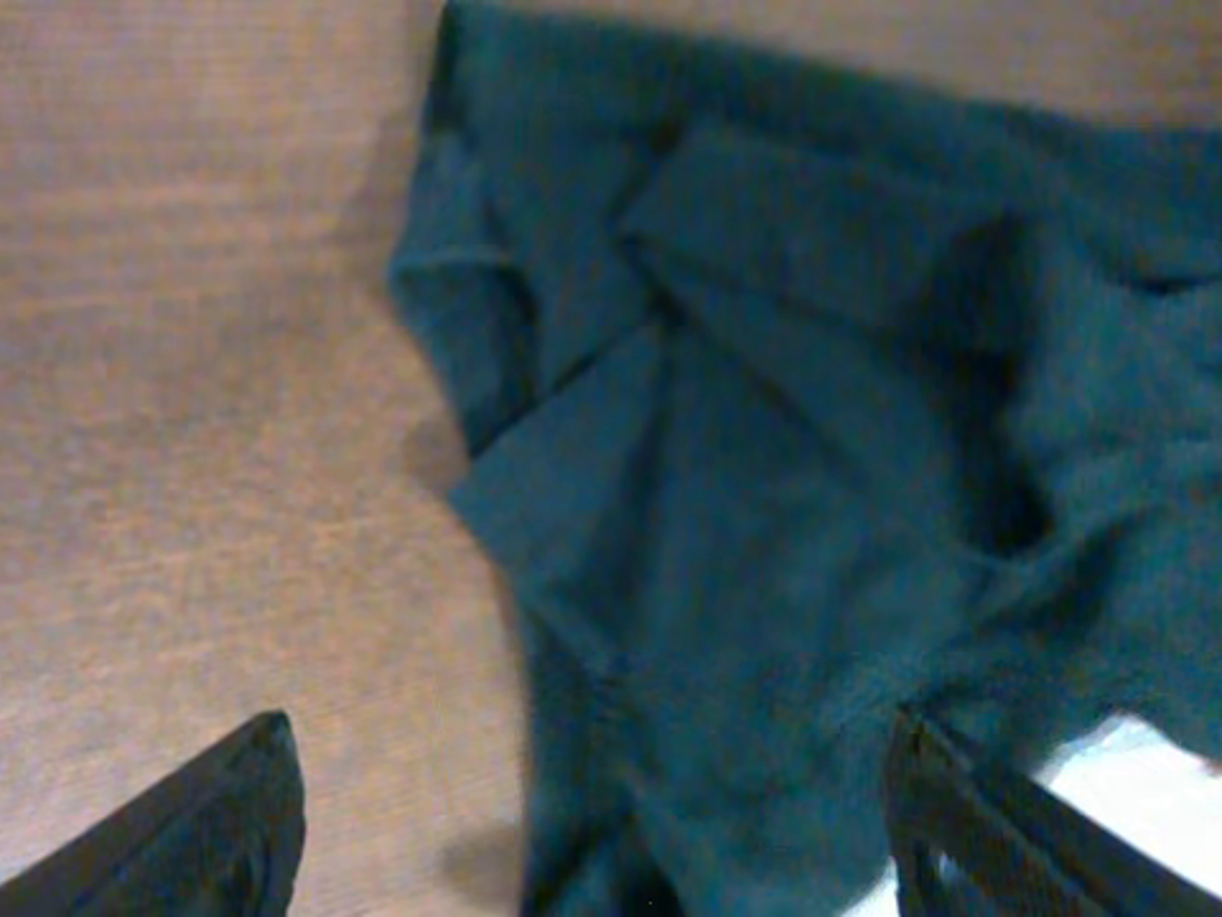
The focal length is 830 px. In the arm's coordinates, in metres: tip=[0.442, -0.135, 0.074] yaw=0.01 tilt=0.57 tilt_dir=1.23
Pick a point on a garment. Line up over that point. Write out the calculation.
Garment: at (920, 365)
Where the gripper would land: (508, 644)
Offset right in the picture ≈ 0.085 m
Offset up in the picture ≈ 0.060 m
Picture right, in the arm's axes = (cos(yaw), sin(yaw)) = (cos(0.01), sin(0.01)) = (1.000, 0.010)
Picture up, in the arm's axes = (-sin(yaw), cos(yaw)) = (-0.010, 1.000)
Move = offset right × picture right + offset up × picture up = 0.085 × (1.000, 0.010) + 0.060 × (-0.010, 1.000) = (0.084, 0.061) m
Goal = tip + move = (0.442, -0.135) + (0.084, 0.061) = (0.526, -0.074) m
Length of the move = √(0.084² + 0.061²) = 0.104 m
Lined up before moving (within 0.02 m)? 0.104 ≥ 0.02, so no
